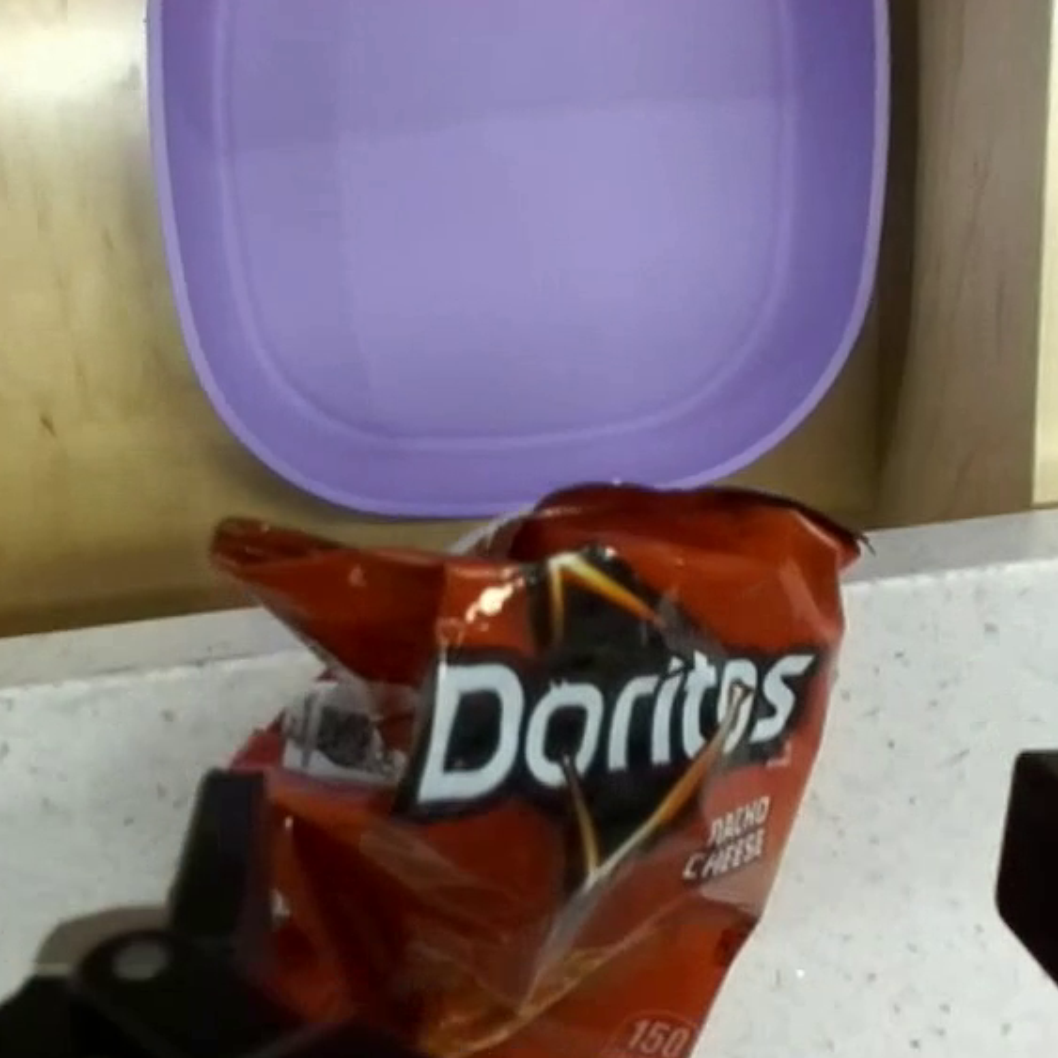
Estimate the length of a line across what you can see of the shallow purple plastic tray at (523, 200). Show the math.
True size ≈ 18.2 cm
Edge pixels: (170, 257), (874, 257)
Size in pixels = 874 − 170 = 704 px
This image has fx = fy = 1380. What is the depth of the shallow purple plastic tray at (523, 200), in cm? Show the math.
Depth = focal length × true size / size in pixels = 1380 × 18.2 / 704 = 35.7 cm
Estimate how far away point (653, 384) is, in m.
0.385
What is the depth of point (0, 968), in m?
0.271
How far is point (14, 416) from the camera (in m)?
0.391
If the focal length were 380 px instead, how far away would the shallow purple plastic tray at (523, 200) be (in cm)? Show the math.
Depth = focal length × true size / size in pixels = 380 × 18.2 / 704 = 9.8 cm
